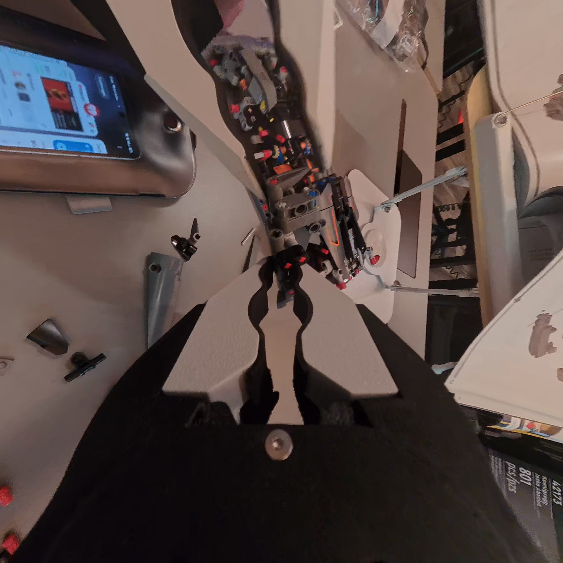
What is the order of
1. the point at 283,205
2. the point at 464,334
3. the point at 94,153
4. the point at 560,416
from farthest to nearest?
the point at 464,334 > the point at 560,416 > the point at 94,153 > the point at 283,205

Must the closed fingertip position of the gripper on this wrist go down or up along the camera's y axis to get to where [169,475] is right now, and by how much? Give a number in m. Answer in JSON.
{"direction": "down", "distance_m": 0.052}

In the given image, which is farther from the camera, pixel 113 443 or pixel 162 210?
pixel 162 210

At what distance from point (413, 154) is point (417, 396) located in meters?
0.605

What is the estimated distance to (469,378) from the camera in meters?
0.237

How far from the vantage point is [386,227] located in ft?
1.379

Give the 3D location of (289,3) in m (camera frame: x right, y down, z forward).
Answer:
(0.003, -0.094, 0.080)

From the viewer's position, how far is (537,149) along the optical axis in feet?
0.691

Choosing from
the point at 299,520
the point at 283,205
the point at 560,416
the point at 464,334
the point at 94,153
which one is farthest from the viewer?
the point at 464,334

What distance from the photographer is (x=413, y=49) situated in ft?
1.473

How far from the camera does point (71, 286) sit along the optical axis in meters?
0.163

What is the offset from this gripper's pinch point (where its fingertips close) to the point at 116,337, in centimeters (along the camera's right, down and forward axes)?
(-12.4, 5.7, 2.5)

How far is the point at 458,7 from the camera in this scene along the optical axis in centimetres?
172.2

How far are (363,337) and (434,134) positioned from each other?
0.744 m

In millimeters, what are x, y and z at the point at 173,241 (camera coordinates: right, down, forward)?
(-93, -35, 204)

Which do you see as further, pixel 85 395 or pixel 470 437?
pixel 85 395

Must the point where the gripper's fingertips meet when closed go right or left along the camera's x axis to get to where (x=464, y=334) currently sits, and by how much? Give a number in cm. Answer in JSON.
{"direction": "right", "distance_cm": 75.4}

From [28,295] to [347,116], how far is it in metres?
0.444

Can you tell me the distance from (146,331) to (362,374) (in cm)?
17.9

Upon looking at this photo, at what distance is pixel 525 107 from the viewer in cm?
22.2

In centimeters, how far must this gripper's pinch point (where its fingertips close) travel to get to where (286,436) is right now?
11.2

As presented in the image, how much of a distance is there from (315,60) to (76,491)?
0.459 feet

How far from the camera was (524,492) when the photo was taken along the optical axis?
0.943 ft

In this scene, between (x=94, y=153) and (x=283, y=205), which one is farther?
(x=94, y=153)

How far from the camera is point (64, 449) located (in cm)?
15.7

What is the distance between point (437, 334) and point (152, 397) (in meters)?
1.206

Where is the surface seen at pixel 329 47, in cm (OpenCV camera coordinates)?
(1.8, -8.8, 8.9)
